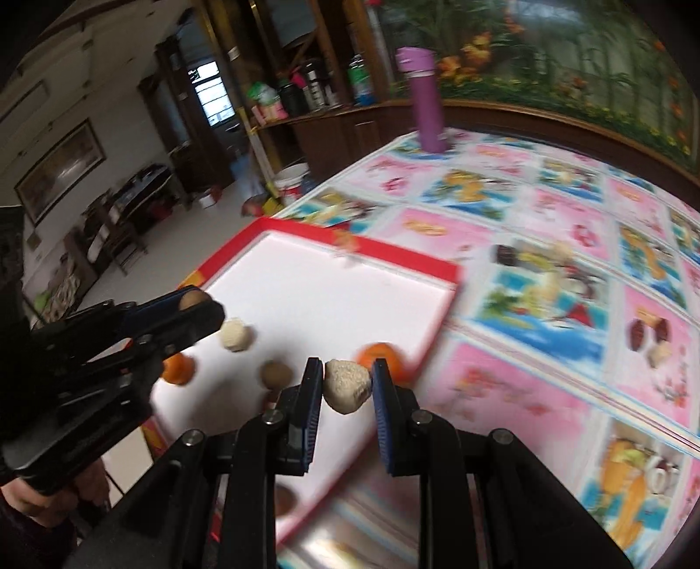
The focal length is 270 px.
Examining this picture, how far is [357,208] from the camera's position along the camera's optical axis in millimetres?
362

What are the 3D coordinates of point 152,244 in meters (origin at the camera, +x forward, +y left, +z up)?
(2.643, 2.379, 0.632)

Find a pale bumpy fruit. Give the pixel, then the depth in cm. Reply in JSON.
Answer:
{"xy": [347, 385], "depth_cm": 11.2}

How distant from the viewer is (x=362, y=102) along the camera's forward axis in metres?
1.196

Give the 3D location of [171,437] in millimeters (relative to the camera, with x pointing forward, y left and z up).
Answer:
(171, 150, -121)

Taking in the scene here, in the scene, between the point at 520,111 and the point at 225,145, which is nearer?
the point at 520,111

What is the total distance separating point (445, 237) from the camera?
0.277 m

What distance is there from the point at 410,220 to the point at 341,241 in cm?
10.2

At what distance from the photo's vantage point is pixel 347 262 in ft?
0.903

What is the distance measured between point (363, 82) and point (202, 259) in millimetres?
1726

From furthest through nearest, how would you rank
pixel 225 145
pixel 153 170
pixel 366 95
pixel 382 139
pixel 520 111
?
1. pixel 225 145
2. pixel 153 170
3. pixel 382 139
4. pixel 366 95
5. pixel 520 111

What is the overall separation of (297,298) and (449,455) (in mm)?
211

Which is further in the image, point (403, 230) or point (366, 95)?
point (366, 95)

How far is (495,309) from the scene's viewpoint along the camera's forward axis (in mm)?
202

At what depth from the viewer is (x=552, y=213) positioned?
262mm

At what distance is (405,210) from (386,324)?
182 millimetres

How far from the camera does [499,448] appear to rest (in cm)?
6.1

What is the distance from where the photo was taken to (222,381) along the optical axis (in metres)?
0.203
